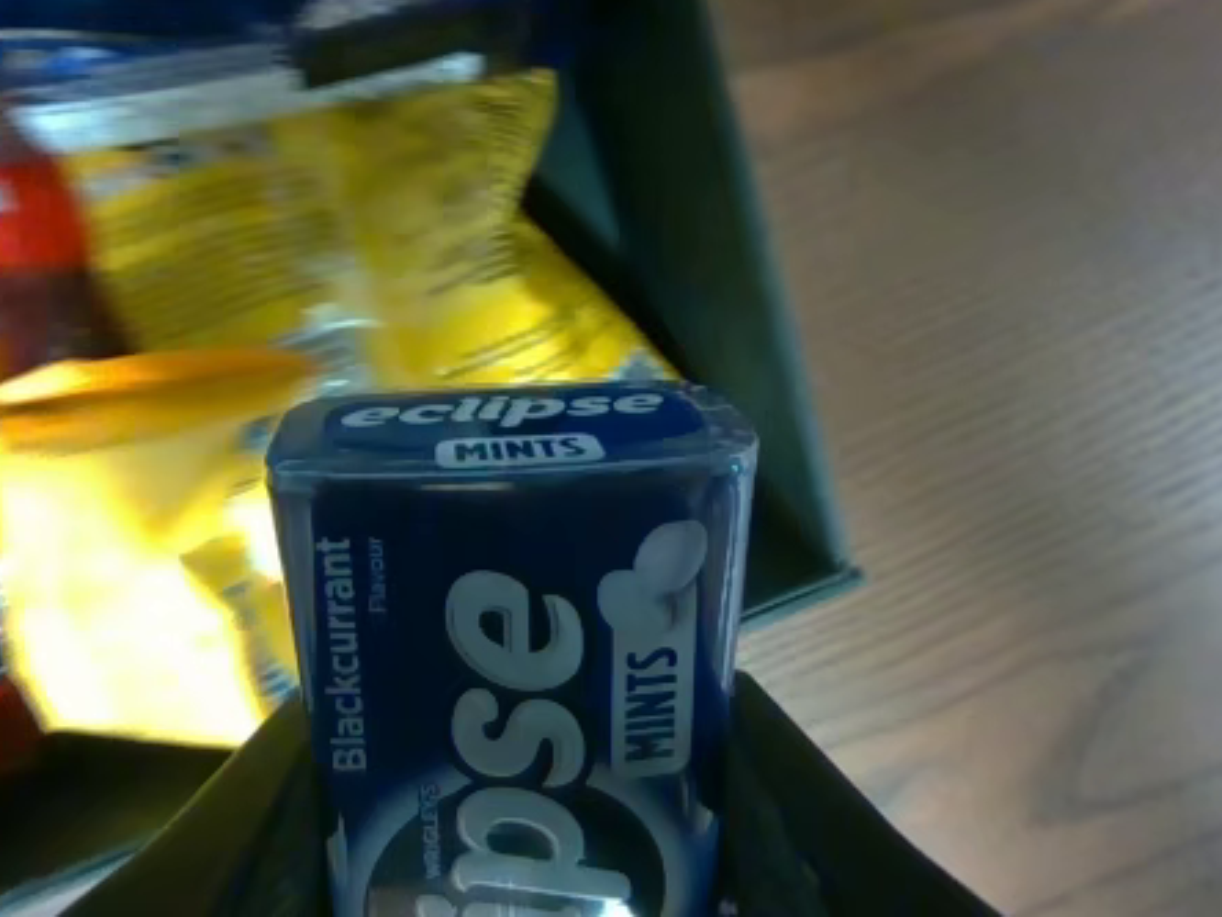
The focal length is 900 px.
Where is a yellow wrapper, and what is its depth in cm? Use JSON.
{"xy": [119, 444], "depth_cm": 13.4}
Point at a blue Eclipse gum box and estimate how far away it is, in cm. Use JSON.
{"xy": [510, 521], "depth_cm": 6.7}
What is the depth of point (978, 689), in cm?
26.0
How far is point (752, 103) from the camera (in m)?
0.22
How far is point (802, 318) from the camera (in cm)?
23.2
